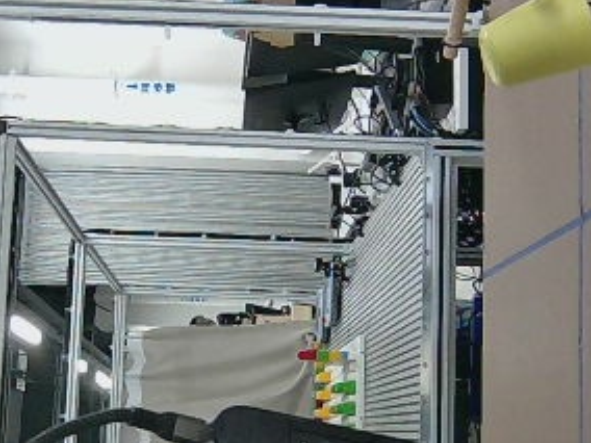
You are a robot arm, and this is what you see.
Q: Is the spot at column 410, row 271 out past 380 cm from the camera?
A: No
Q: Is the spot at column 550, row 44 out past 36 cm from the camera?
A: Yes
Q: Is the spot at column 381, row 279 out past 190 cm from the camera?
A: Yes
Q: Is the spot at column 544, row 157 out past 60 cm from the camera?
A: Yes
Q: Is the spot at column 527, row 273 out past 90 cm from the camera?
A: Yes
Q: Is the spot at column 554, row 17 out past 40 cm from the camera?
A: Yes
